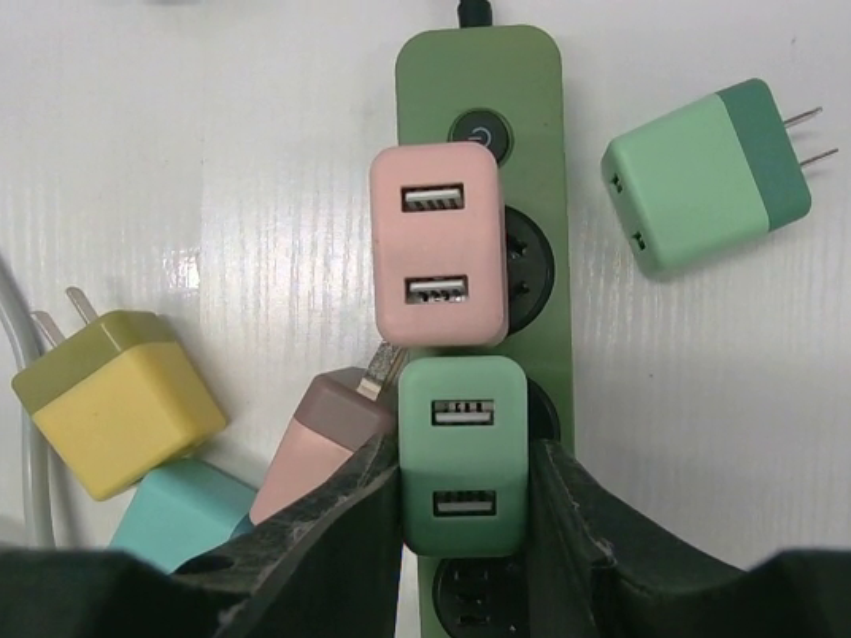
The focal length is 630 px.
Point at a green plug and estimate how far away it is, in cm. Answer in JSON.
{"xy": [707, 178], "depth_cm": 16.9}
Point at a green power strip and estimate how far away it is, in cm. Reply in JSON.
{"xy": [485, 86], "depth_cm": 16.7}
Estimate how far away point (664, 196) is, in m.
0.170
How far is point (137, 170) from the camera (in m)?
0.200
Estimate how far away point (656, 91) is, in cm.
19.3
